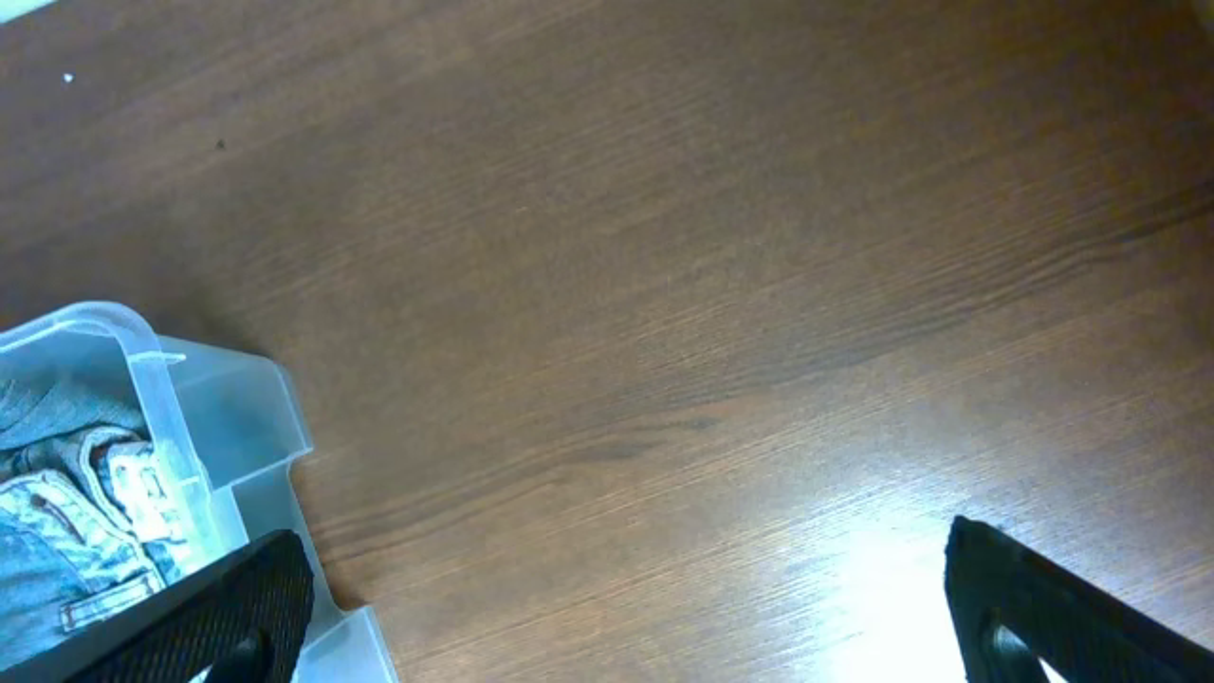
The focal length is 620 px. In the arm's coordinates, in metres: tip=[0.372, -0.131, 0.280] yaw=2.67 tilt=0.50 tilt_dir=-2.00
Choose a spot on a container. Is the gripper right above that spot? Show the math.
Container: pixel (213, 395)
Where the gripper would land: (615, 427)
Error right in the image ≈ -0.194 m
Error up in the image ≈ 0.020 m
Image right, in the arm's axes = (cos(yaw), sin(yaw)) = (cos(2.67), sin(2.67)) = (-0.891, 0.454)
Image up, in the arm's axes = (-sin(yaw), cos(yaw)) = (-0.454, -0.891)
Move = error right × image right + error up × image up = -0.194 × (-0.891, 0.454) + 0.020 × (-0.454, -0.891) = (0.164, -0.106) m
Goal = tip + move = (0.372, -0.131) + (0.164, -0.106) = (0.536, -0.237) m
Length of the move = √(0.164² + (-0.106)²) = 0.195 m
Lined up (within 0.02 m)? 0.195 ≥ 0.02, so no
